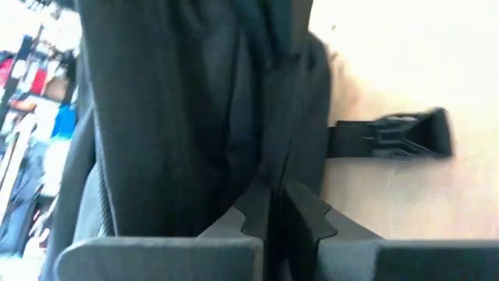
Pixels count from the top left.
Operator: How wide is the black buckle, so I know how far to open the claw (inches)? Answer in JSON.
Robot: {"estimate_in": 1}
